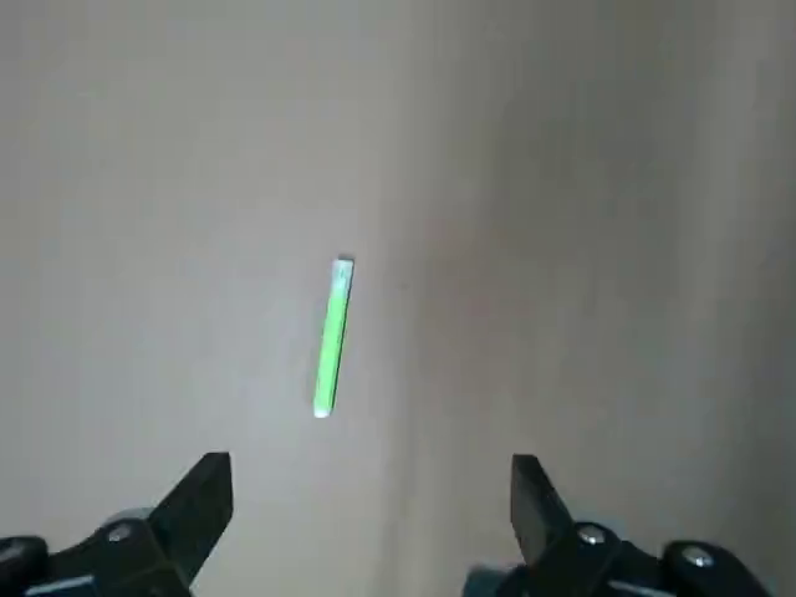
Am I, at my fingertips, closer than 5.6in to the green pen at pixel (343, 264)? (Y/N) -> N.
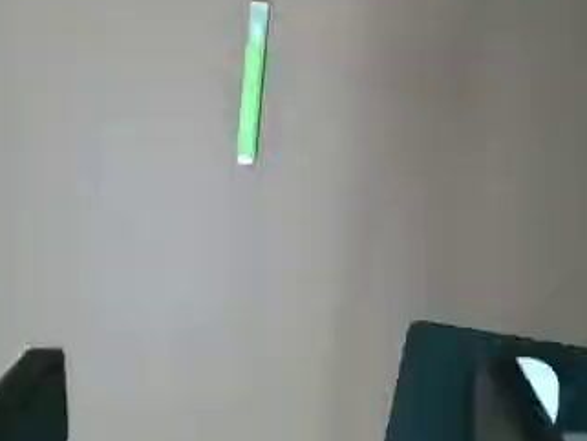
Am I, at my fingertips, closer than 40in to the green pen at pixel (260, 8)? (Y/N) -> Y.
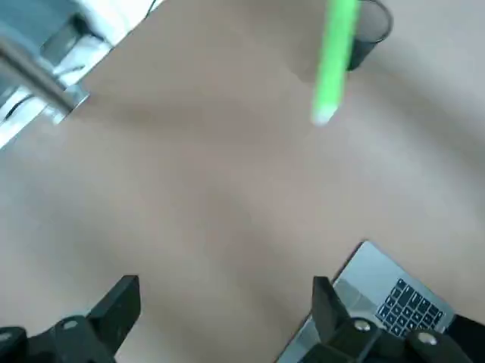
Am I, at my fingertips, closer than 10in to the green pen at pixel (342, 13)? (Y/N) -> Y.
